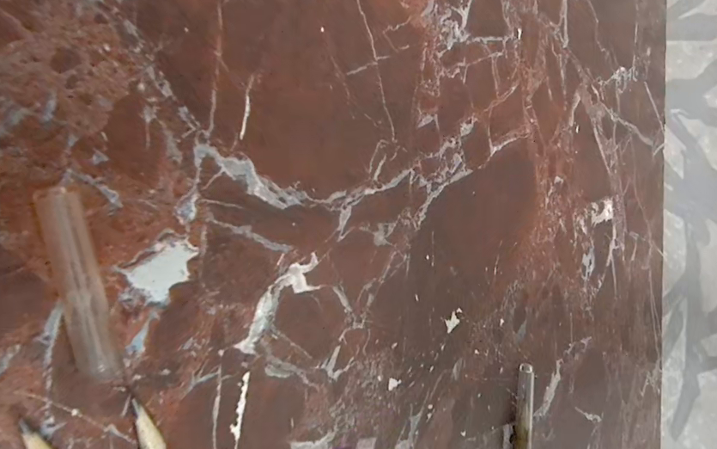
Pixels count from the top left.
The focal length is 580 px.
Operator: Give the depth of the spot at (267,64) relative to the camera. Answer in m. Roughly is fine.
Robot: 0.19 m
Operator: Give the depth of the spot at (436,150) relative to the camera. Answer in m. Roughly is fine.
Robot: 0.27 m
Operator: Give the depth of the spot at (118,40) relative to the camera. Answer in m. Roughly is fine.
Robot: 0.16 m
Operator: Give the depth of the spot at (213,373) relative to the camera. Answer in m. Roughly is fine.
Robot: 0.18 m
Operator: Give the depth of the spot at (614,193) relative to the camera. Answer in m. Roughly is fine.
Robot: 0.47 m
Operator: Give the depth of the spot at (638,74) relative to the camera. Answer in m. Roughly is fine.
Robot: 0.52 m
